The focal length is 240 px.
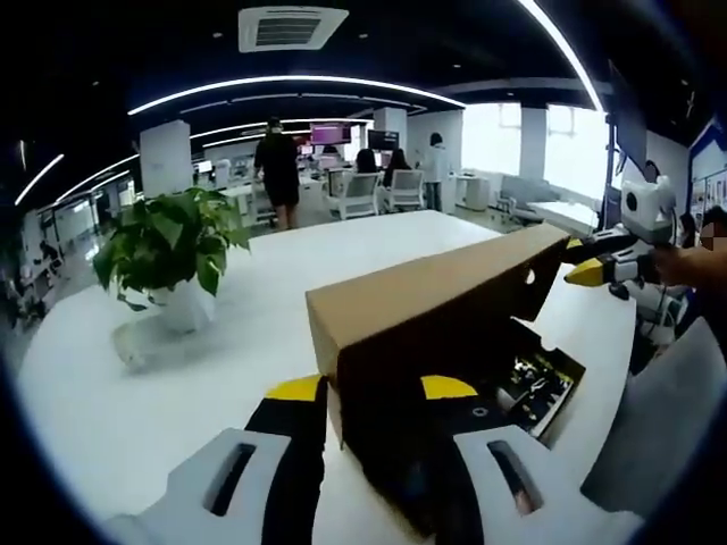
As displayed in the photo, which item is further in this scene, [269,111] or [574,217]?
[269,111]

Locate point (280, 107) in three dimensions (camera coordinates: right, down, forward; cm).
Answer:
(-235.7, -416.6, 476.2)

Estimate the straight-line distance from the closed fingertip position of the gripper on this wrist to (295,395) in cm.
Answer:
4.7

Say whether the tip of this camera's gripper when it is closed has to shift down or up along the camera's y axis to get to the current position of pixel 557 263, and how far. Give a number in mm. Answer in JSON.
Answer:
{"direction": "up", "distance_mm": 59}

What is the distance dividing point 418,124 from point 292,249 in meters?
7.084

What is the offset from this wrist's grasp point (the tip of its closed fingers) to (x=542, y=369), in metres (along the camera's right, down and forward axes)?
(0.237, 0.086, 0.125)

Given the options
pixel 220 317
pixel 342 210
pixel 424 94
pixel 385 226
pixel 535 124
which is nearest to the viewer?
pixel 220 317

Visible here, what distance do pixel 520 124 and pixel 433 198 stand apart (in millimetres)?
3042

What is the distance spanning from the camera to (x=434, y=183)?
3629mm

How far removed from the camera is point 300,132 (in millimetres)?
5806

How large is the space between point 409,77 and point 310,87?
2188 millimetres

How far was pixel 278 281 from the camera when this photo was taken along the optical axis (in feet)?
2.014

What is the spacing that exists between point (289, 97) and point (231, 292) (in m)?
5.685

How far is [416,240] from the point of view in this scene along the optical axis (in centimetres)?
88.4

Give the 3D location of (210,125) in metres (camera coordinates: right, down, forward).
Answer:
(-4.257, -3.821, 4.380)

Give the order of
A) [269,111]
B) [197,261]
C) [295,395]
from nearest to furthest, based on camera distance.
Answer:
[295,395] < [197,261] < [269,111]

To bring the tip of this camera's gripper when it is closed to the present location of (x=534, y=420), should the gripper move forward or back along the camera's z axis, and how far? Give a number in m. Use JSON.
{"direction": "forward", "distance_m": 0.062}

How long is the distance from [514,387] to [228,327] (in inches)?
20.42

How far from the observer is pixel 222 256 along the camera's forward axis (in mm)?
403

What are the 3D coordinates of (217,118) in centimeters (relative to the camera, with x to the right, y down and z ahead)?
(-388.7, -381.4, 418.1)

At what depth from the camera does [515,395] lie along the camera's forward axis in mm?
222

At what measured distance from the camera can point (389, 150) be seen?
377.3 cm

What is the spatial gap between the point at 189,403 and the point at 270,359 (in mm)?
175

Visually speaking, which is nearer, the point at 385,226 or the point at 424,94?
the point at 385,226

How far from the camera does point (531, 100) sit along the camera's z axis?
332.7cm

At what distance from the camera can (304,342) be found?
412mm

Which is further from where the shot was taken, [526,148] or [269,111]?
[269,111]
